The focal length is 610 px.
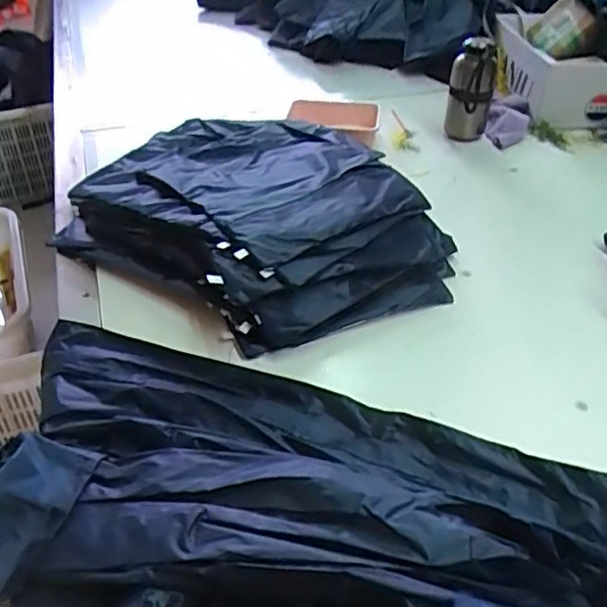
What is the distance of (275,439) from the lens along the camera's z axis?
0.578m

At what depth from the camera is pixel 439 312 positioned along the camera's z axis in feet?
2.445

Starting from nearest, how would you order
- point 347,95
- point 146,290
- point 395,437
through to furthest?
1. point 395,437
2. point 146,290
3. point 347,95

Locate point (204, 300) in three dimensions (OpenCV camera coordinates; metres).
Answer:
(-0.116, -0.003, 0.707)

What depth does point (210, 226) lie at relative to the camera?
70.2 centimetres

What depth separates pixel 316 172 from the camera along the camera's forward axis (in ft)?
2.713

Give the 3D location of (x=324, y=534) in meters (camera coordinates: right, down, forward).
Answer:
(0.016, 0.176, 0.461)

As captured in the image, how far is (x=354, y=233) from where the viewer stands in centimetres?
72.7

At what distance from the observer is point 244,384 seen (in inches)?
25.10

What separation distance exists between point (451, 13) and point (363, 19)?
255 millimetres

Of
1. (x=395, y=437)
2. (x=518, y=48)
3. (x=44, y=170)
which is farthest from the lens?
(x=44, y=170)

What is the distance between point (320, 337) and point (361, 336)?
0.172ft

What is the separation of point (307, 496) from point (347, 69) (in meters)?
1.190

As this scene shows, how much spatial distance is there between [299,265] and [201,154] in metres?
0.323

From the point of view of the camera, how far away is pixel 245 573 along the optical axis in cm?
44.7

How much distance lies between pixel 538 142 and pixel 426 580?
91.3cm

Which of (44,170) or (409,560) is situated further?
(44,170)

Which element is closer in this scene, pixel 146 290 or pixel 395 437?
pixel 395 437

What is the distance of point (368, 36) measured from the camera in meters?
1.490

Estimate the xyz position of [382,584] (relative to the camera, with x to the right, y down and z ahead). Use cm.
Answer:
(5.7, 20.0, 43.2)

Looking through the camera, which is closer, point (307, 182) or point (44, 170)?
point (307, 182)

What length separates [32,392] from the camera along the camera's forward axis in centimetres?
123.6

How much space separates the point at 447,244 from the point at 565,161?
0.409 metres
